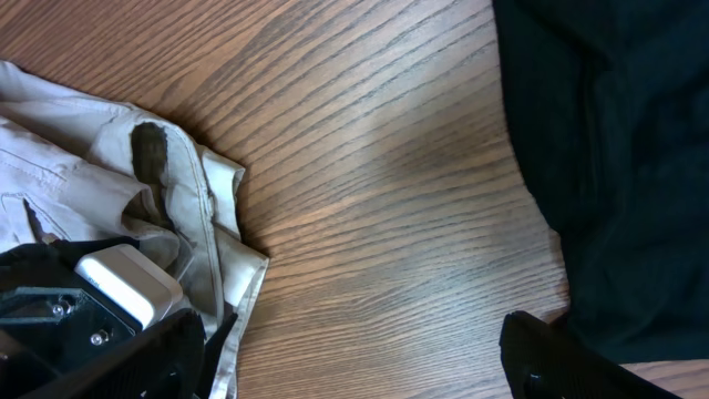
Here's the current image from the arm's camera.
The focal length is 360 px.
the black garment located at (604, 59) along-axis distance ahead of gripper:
9.5 cm
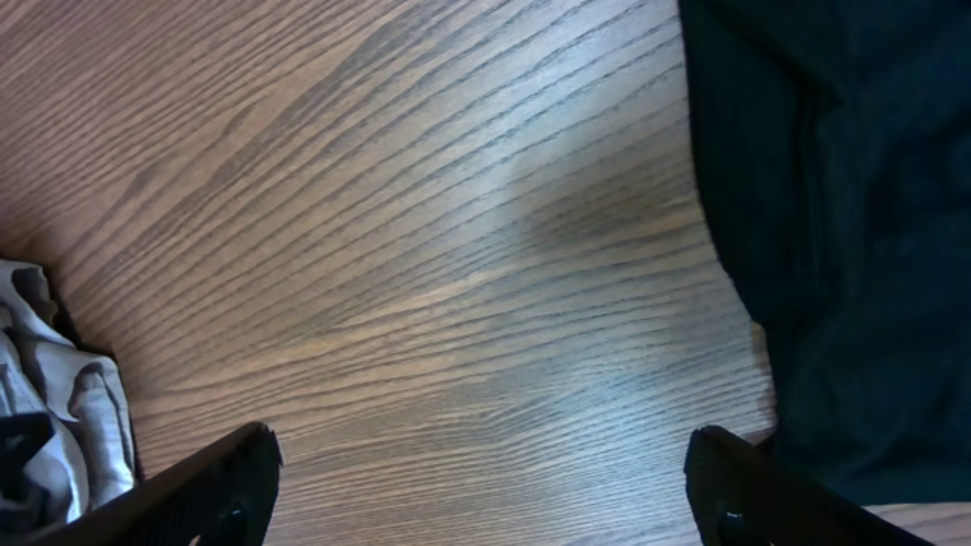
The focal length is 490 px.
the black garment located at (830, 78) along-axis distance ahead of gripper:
9.7 cm
